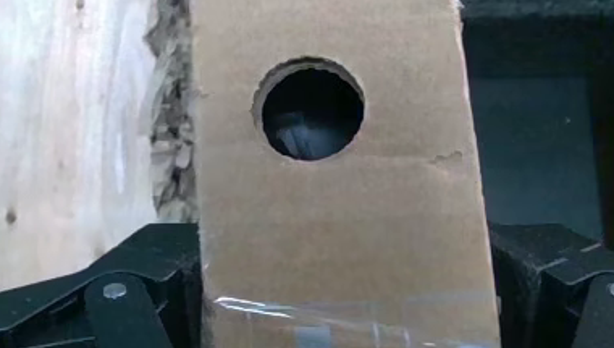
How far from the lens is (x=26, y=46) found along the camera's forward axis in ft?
1.392

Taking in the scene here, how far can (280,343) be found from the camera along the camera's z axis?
124 millimetres

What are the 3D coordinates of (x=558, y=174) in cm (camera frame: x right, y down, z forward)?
(15.6, 0.0, 44.1)

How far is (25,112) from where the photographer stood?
41.5 cm

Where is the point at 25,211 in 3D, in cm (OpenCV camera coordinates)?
(-16.3, 2.2, 40.3)

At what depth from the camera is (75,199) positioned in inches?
15.82

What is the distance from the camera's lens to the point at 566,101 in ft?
1.463

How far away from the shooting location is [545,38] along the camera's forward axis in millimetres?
382

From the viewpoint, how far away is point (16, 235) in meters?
0.400

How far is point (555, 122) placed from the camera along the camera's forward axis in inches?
17.55

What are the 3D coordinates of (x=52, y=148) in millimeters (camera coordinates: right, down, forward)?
(-150, -15, 410)

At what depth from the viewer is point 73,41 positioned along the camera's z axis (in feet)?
1.389
